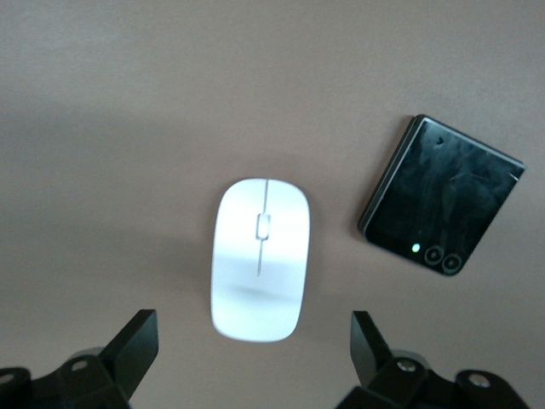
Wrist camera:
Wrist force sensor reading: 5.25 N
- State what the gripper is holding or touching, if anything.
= The gripper isn't holding or touching anything.
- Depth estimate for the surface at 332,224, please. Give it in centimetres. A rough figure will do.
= 22
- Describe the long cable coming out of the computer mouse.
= The computer mouse has no visible cable.
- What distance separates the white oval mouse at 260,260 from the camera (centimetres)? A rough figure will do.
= 20
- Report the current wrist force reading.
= The wrist force sensor reads 5.25 N.
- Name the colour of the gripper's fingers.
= Black
